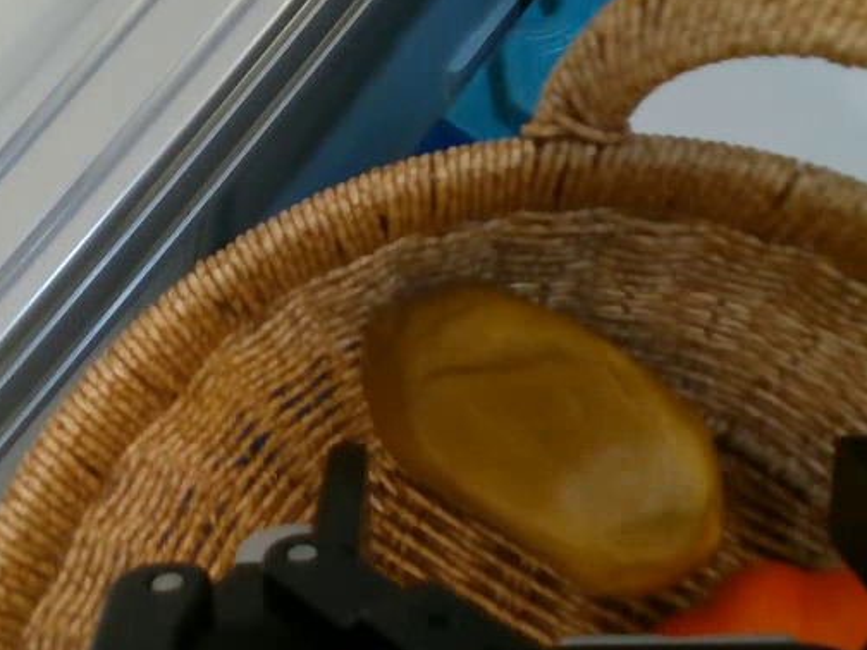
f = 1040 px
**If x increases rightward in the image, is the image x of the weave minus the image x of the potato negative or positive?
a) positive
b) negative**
b) negative

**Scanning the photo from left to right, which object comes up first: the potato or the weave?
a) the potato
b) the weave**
b) the weave

